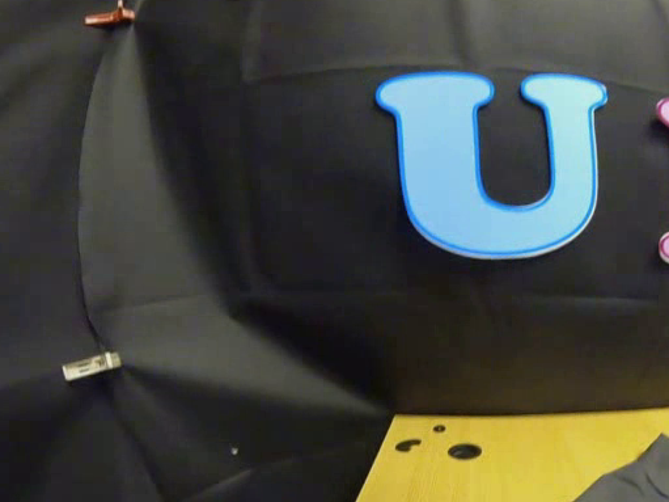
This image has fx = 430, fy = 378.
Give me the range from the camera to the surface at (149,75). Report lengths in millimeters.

689 mm

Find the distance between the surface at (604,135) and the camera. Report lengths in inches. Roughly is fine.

20 in

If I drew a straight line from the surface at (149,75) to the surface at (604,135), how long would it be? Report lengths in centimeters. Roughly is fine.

78 cm

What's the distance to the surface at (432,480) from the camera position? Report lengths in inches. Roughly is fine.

19 in

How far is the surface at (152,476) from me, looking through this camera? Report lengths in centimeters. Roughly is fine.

56 cm

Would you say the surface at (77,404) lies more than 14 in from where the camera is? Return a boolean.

true

